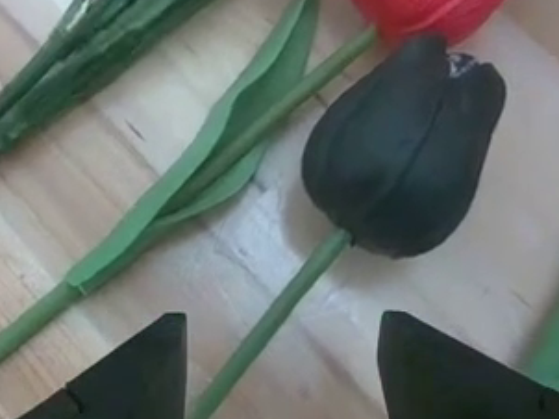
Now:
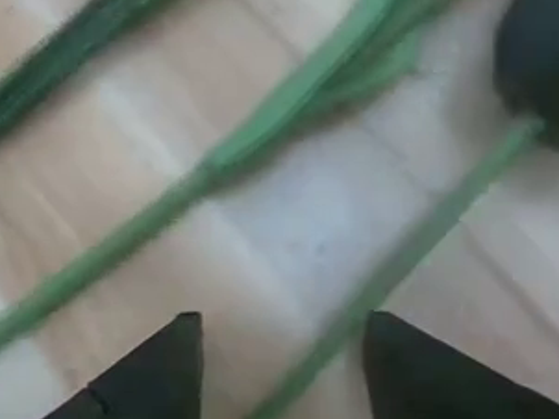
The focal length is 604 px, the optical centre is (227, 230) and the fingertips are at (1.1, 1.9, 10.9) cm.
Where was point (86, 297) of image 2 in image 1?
out of view
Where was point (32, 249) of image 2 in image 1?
out of view
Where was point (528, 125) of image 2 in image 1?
[343, 232]
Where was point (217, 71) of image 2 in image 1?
[84, 189]
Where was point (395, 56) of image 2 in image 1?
[229, 179]
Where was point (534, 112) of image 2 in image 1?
[342, 225]
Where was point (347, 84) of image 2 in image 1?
[189, 206]
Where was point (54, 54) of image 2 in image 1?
out of view
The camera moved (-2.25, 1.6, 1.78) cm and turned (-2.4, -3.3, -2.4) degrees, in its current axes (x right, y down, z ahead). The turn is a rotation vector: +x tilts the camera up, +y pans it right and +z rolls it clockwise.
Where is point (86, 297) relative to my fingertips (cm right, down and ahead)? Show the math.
Match in image 1: out of view, so can't triangulate
Depth by eye ≈ 11.4 cm
Right of the camera = (x − centre x) × depth ÷ focal length = (86 − 227) × 11.4 ÷ 604 = -2.7 cm
Down from the camera = (y − centre y) × depth ÷ focal length = (297 − 230) × 11.4 ÷ 604 = 1.3 cm
From the fingertips = (right, down, depth) − fingertips = (-2.7, 1.3, 11.4) − (1.1, 1.9, 10.9) = (-3.8, -0.6, 0.5) cm
Would closing now pinch that exact spot? maybe
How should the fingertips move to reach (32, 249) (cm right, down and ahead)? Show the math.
Match in image 1: out of view, so can't triangulate
Depth by eye ≈ 11.6 cm
Right of the camera = (x − centre x) × depth ÷ focal length = (32 − 227) × 11.6 ÷ 604 = -3.7 cm
Down from the camera = (y − centre y) × depth ÷ focal length = (249 − 230) × 11.6 ÷ 604 = 0.4 cm
From the fingertips = (right, down, depth) − fingertips = (-3.7, 0.4, 11.6) − (1.1, 1.9, 10.9) = (-4.8, -1.5, 0.7) cm
Would closing now pinch that exact spot? maybe
